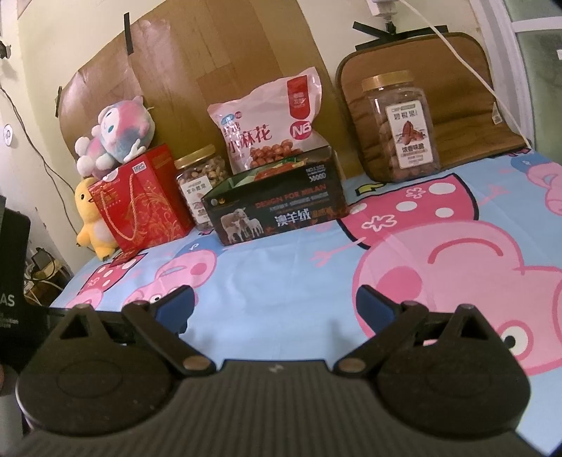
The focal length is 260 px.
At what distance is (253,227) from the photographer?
0.381 m

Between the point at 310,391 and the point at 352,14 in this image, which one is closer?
the point at 310,391

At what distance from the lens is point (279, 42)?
0.436m

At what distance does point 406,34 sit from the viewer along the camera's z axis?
37.4 centimetres

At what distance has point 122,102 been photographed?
478 millimetres

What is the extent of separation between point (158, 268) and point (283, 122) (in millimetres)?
346

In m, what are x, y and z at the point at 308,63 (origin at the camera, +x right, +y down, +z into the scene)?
(0.069, -0.324, 0.452)

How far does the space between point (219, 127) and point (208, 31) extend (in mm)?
223

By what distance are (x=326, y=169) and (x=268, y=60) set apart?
306mm

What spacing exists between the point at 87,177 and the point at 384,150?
682 mm

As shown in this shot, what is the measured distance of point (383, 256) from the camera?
9.56 inches

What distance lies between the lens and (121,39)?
1.471ft

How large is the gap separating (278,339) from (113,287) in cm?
37.6

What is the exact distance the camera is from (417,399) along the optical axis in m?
0.039

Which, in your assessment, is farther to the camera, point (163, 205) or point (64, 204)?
point (64, 204)

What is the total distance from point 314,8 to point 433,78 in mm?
278

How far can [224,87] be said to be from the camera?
495 mm

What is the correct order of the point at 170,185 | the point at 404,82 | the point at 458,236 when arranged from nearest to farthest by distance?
the point at 458,236 → the point at 404,82 → the point at 170,185

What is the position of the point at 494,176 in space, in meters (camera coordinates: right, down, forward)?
(0.317, -0.070, 0.271)

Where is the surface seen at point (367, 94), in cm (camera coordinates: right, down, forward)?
(14.4, -20.1, 34.9)

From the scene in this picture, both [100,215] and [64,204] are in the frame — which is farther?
[64,204]

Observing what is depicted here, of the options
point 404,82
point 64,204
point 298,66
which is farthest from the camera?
point 64,204

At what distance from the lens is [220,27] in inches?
16.77
